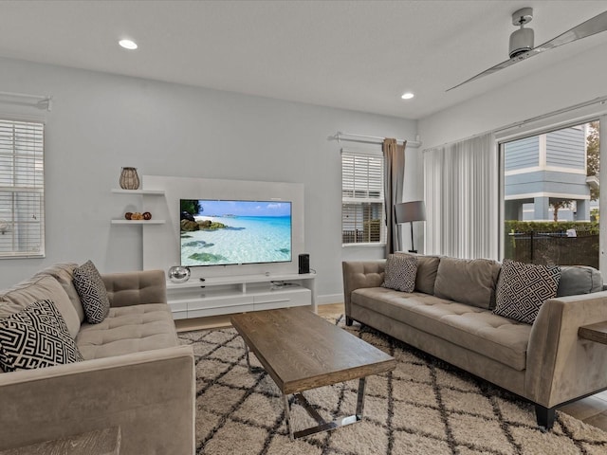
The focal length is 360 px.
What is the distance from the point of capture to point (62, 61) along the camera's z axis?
346 cm

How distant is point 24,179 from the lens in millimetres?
3447

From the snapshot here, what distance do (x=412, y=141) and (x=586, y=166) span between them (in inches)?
90.1

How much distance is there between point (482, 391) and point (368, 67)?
301cm

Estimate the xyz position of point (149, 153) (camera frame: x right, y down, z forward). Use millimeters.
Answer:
(-1685, -814, 3898)

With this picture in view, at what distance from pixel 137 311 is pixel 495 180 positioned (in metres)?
4.02

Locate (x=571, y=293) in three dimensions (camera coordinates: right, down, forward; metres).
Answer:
(1.69, 0.42, 2.25)

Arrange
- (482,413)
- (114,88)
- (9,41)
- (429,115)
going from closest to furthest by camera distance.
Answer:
1. (482,413)
2. (9,41)
3. (114,88)
4. (429,115)

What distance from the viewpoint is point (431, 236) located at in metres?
5.13

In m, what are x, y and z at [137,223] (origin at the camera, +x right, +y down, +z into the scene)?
(-1.72, -0.04, 3.69)

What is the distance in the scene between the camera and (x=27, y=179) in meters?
3.46

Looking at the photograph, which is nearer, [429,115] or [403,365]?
[403,365]

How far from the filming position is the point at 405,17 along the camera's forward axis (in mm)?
2725

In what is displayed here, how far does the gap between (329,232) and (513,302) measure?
2.63m

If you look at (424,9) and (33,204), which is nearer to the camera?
(424,9)

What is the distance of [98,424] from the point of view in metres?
1.15

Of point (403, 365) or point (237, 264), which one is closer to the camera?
point (403, 365)

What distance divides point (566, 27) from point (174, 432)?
12.5ft

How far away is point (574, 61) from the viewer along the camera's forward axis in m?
3.38

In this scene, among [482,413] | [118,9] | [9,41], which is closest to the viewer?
[482,413]

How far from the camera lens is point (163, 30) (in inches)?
114

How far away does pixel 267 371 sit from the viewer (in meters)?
1.76

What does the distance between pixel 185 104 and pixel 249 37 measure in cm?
139
